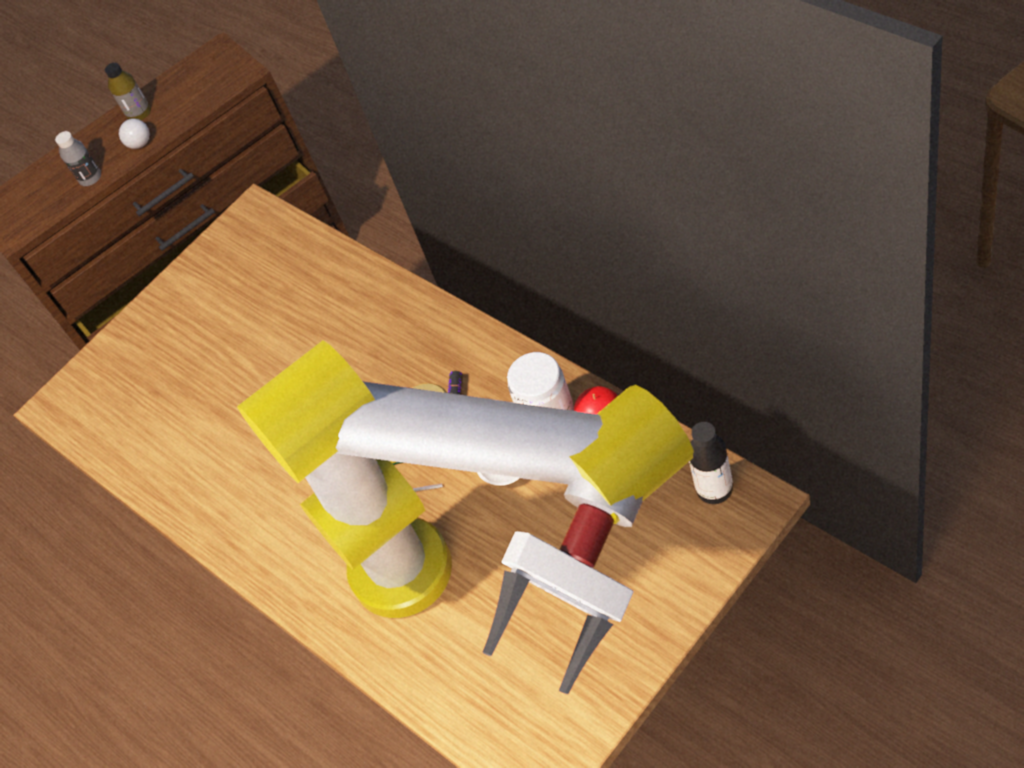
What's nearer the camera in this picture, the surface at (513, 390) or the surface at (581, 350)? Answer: surface at (513, 390)
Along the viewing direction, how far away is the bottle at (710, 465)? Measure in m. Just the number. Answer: 1.81
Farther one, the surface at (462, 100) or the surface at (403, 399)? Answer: surface at (462, 100)
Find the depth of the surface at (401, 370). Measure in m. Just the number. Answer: 2.14
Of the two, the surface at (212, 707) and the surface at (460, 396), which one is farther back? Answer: surface at (212, 707)
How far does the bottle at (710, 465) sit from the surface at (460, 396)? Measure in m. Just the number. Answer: 0.41
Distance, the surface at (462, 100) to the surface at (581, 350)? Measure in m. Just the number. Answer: 0.63
